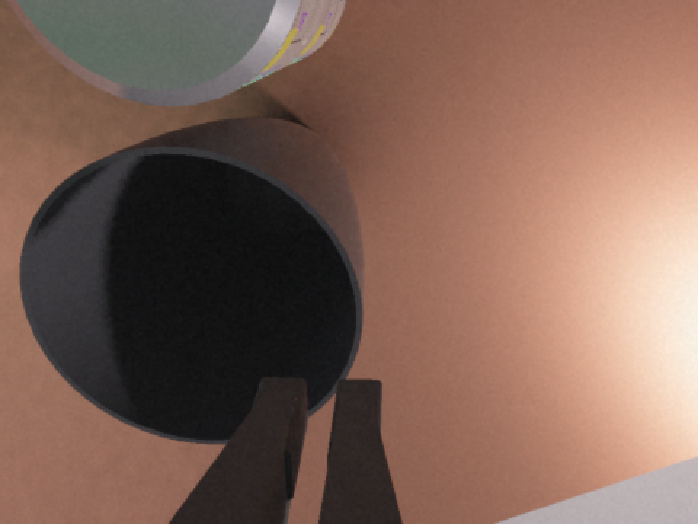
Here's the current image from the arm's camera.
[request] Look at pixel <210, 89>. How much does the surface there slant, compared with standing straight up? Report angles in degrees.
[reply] 45 degrees.
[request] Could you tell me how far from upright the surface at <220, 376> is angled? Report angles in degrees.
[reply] 3 degrees.
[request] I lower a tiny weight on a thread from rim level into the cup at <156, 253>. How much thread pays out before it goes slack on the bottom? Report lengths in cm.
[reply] 12.3 centimetres.
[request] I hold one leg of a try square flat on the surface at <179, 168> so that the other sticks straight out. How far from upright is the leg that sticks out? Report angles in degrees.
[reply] 81 degrees.
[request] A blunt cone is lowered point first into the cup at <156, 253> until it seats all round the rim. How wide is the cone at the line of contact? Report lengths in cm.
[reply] 8.2 centimetres.
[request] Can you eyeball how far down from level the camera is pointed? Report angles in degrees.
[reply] 66 degrees.
